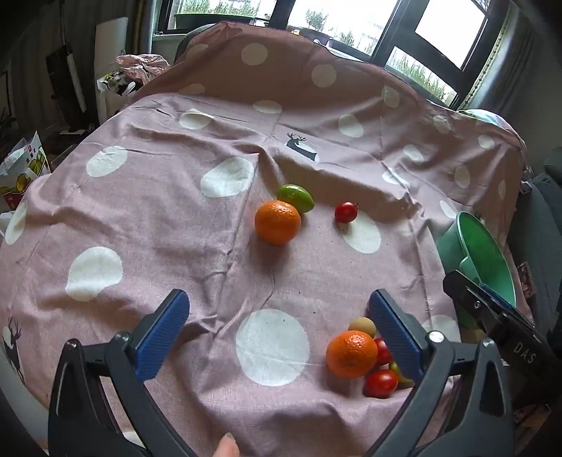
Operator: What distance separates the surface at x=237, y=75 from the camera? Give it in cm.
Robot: 43.1 cm
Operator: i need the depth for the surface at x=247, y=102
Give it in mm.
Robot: 434 mm
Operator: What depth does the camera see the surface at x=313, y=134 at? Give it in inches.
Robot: 16.2 in
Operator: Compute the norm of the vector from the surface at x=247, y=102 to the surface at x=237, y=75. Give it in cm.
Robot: 9.6 cm
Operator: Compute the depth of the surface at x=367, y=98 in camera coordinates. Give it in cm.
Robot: 45.8 cm
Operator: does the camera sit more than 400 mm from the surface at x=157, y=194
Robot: no
